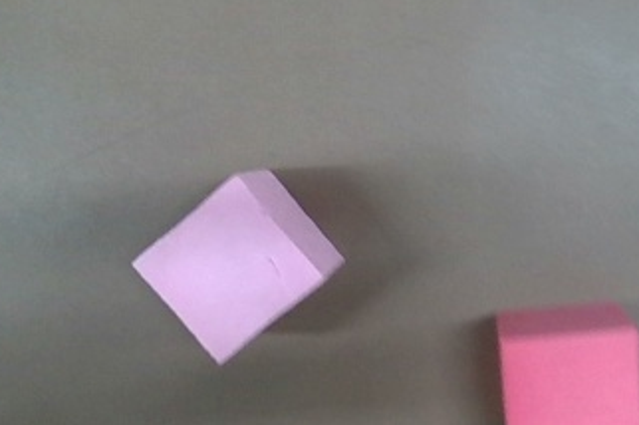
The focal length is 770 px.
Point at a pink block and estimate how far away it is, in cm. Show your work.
Pixel: (245, 255)
Edges: (180, 314), (301, 208)
Apparent span = sqrt((301 - 180)^2 + (314 - 208)^2) = 161 px
True span: about 7.5 cm
Depth = focal length * true span / apparent span = 770 * 7.5 / 161 = 35.9 cm
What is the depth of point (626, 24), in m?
0.363
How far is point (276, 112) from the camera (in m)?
0.381
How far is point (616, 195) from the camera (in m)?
0.376
